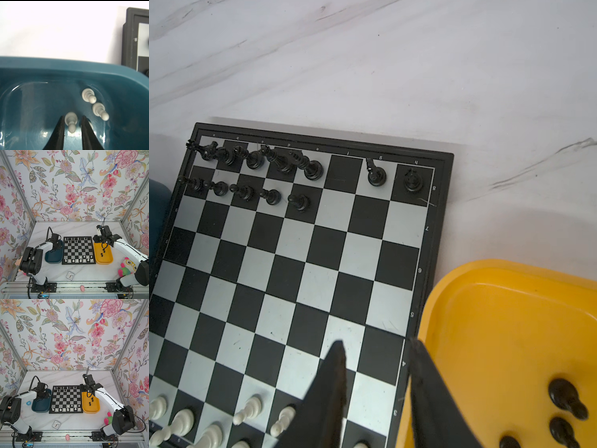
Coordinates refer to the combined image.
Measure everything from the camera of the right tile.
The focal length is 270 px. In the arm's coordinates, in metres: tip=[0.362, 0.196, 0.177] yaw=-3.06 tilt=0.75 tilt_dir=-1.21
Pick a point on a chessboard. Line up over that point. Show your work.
Chessboard: at (292, 267)
Where the gripper would land: (414, 308)
Gap right in the image ≈ -0.119 m
Gap up in the image ≈ 0.034 m
Image right, in the arm's axes = (cos(yaw), sin(yaw)) = (cos(-3.06), sin(-3.06)) = (-0.997, -0.082)
Image up, in the arm's axes = (-sin(yaw), cos(yaw)) = (0.082, -0.997)
Move = gap right · image right + gap up · image up = -0.119 · (-0.997, -0.082) + 0.034 · (0.082, -0.997) = (0.121, -0.024) m
Target = tip + move = (0.362, 0.196) + (0.121, -0.024) = (0.483, 0.172) m
Length of the move = √(0.121² + (-0.024)²) = 0.123 m
Lined up before the move (within 0.02 m)? 0.123 ≥ 0.02, so no
